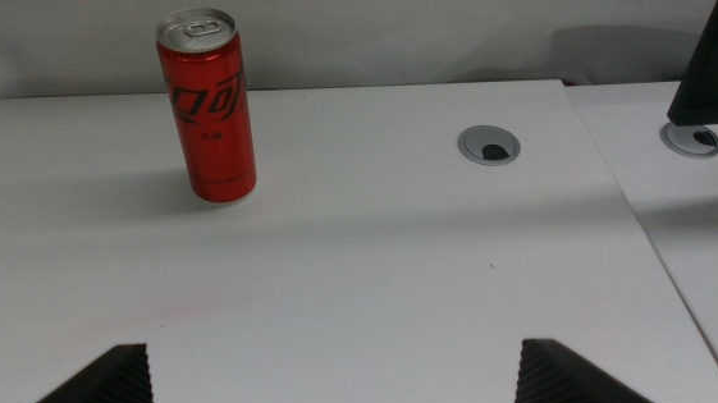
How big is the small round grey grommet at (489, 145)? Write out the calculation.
Physical span ≈ 5.6 cm
Opposite edges: (458, 145), (520, 145)
Apparent span = 520 - 458 = 62 px
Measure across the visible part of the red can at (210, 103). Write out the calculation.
Physical span ≈ 5.4 cm
Opposite edges: (174, 113), (246, 95)
Apparent span = √((246 - 174)² + (113 - 95)²) = 74 px
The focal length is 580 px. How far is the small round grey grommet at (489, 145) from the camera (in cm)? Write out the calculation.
Depth = focal length · physical span / apparent span = 580 · 5.6 / 62 = 52.4 cm
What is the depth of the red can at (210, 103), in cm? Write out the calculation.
Depth = focal length · physical span / apparent span = 580 · 5.4 / 74 = 42.3 cm
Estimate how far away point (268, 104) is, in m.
0.592
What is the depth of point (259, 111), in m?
0.581
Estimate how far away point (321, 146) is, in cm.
54.3
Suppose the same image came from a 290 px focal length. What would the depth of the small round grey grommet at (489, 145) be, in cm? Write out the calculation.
Depth = focal length · physical span / apparent span = 290 · 5.6 / 62 = 26.2 cm
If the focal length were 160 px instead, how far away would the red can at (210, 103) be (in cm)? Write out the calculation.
Depth = focal length · physical span / apparent span = 160 · 5.4 / 74 = 11.7 cm
